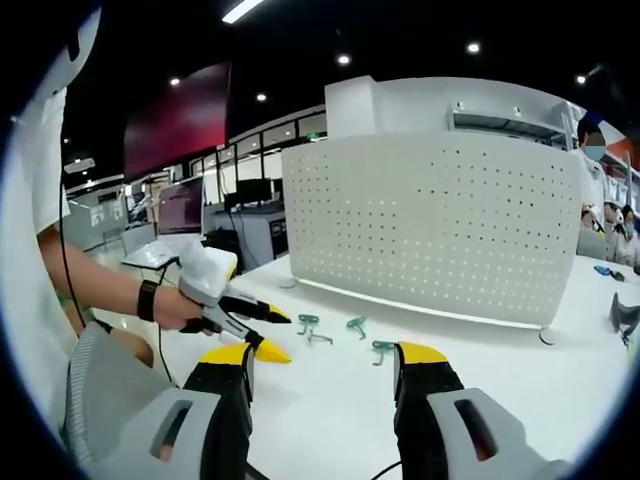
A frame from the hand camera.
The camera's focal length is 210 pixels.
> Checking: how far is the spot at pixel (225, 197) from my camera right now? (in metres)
2.705 metres
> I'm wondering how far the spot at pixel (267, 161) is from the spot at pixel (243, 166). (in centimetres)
88.0 centimetres
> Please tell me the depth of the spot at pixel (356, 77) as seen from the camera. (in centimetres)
221.0 centimetres
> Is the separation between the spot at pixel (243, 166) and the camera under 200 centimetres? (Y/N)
N
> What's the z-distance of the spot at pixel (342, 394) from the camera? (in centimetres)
24.4 centimetres
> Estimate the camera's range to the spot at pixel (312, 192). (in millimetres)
497 millimetres
